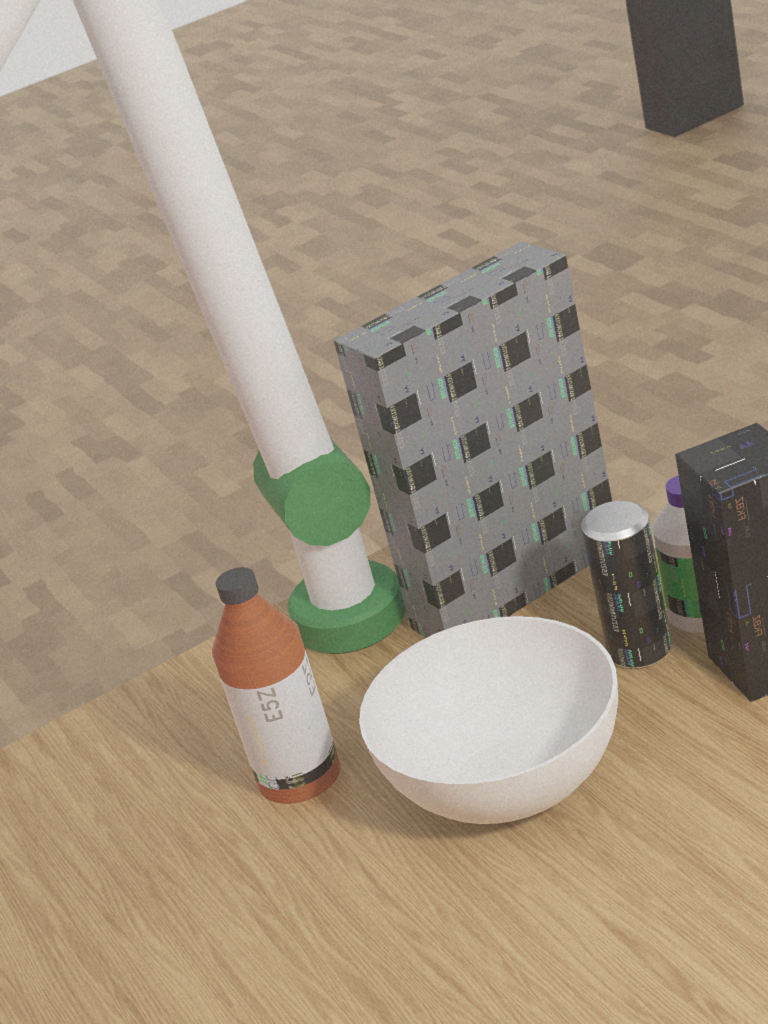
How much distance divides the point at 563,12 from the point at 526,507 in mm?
3849

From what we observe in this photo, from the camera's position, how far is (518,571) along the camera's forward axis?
1.529m

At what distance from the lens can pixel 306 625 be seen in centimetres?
154.4

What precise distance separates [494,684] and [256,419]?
0.289 meters

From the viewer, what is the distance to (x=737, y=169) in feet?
12.619

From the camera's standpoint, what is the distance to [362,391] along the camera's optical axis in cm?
141.0

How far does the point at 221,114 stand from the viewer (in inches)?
196.36

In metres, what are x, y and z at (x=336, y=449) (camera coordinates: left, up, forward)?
(0.040, 0.053, 1.502)

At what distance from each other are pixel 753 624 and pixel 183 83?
0.585m

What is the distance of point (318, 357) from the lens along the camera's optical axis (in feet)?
11.588

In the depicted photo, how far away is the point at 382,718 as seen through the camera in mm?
1367

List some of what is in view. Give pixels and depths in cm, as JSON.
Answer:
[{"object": "box", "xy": [479, 437], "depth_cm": 145.4}, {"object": "can", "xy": [626, 584], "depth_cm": 139.1}]

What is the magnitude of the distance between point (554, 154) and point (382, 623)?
281.0 centimetres

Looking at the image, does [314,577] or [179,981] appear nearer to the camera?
[179,981]

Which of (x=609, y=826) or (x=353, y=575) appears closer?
(x=609, y=826)

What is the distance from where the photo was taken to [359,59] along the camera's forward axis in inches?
201.89

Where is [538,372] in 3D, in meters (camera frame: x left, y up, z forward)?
(-0.128, 0.116, 1.469)

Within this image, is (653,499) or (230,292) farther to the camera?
(653,499)
